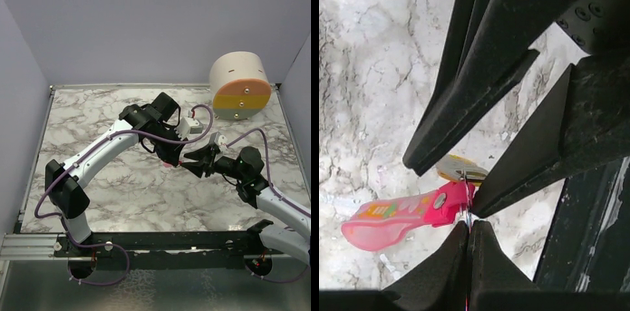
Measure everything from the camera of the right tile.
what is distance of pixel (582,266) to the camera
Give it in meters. The distance from the camera to pixel (582,266) is 0.413 meters.
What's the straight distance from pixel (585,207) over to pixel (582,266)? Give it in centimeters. The vector from pixel (585,207) to pixel (582,266) has a length of 7.5 centimeters.
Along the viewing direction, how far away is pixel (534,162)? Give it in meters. Measured from the camera, pixel (534,162) is 0.115 meters away.
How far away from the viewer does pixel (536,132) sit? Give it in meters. The camera is separated from pixel (536,132) by 0.126 meters.
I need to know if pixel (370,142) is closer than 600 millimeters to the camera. yes
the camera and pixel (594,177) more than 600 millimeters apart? no
